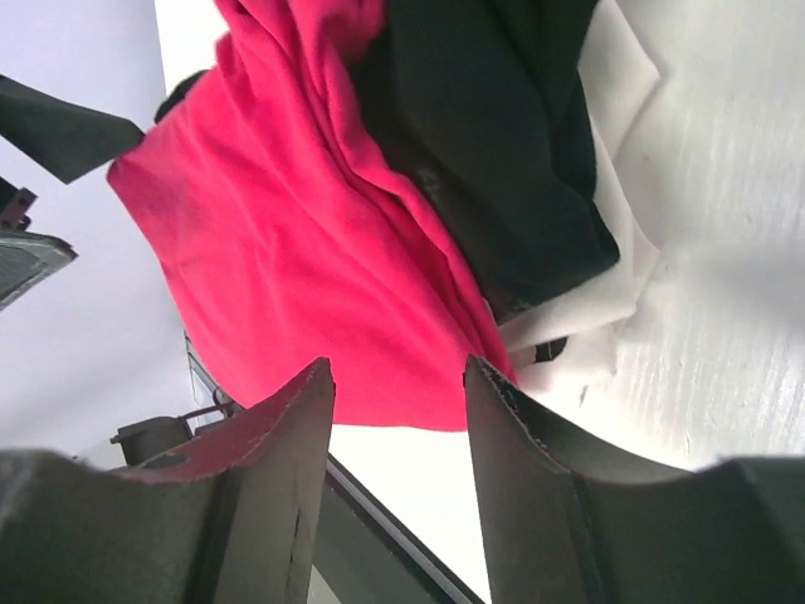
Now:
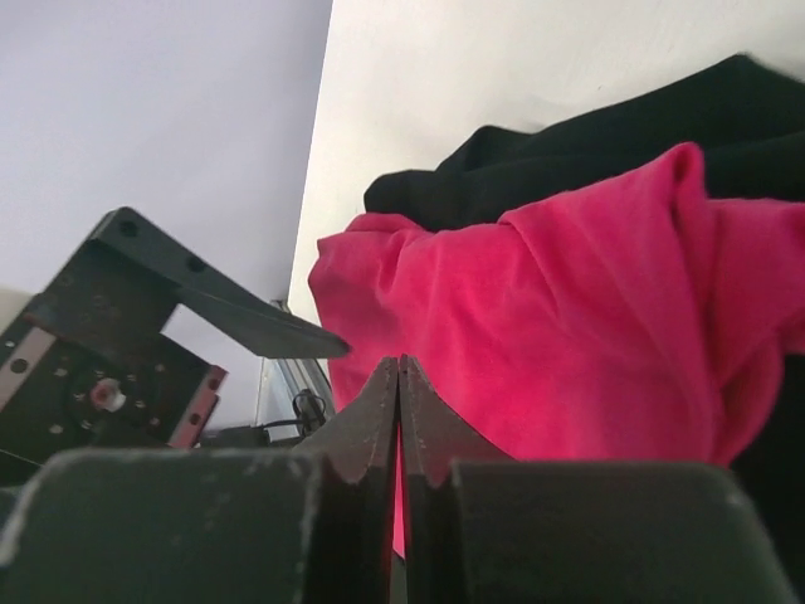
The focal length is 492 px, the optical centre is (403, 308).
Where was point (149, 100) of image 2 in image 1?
[10, 152]
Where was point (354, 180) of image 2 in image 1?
hidden
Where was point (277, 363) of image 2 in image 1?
[202, 381]
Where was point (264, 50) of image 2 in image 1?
[113, 91]
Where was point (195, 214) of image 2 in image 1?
[85, 254]
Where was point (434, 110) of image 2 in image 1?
hidden
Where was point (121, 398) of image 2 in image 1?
out of view
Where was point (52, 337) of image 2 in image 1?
out of view
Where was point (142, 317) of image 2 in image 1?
out of view
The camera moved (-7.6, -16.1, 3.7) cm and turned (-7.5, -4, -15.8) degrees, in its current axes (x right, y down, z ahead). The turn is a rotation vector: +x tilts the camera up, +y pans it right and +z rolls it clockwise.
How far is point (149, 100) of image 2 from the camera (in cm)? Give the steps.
Same point in image 1: (10, 152)
Lens distortion: small
Without the rotation = (10, 152) rotated by (7.5, 4, 15.8) degrees = (106, -12)
Shift in y = -12 - 100 = -112 px
Pixels from centre = -12 - 308 = -320 px
Depth = (focal length * move down - pixels from centre * move ahead) / shift = (492 * (-16.1) - (-320) * 3.7) / (-112) = (-7921.2 - (-1184)) / (-112) = -6737.2 / (-112) = 60.2 cm
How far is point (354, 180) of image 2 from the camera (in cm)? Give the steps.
Same point in image 1: hidden, so can't triangulate
Estimated depth ≈ 53.6 cm
